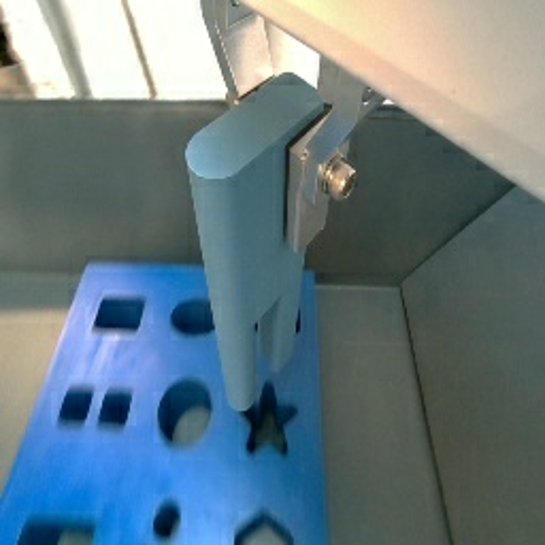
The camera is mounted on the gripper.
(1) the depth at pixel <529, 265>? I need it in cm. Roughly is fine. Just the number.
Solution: 28
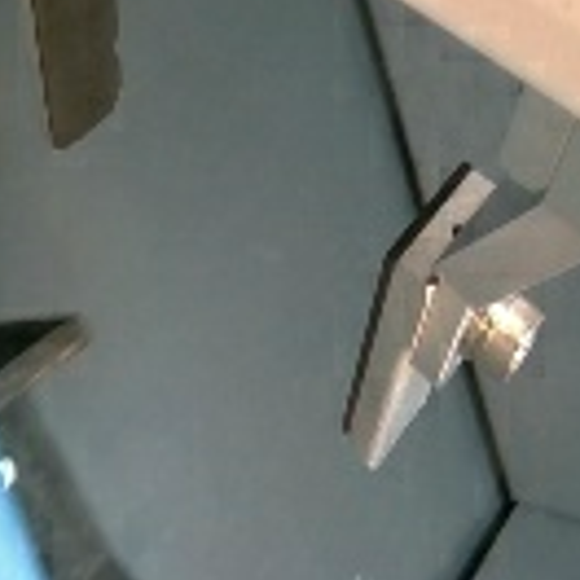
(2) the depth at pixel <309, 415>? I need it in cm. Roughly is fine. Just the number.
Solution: 31
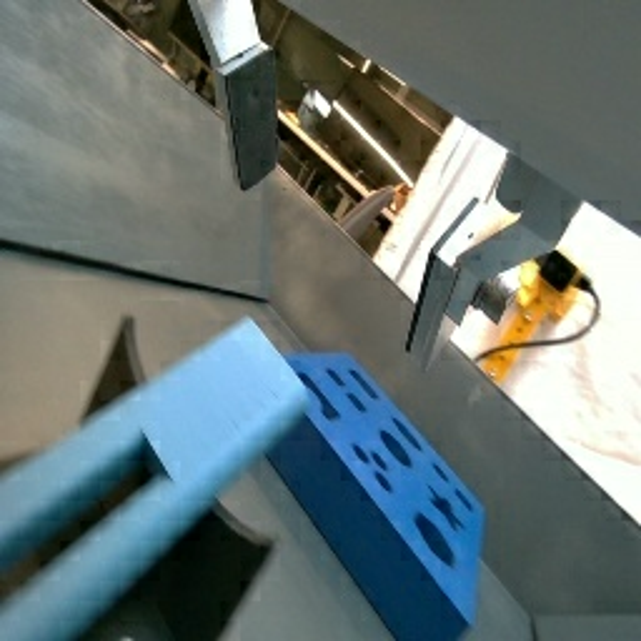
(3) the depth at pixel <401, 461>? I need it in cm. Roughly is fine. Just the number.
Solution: 43
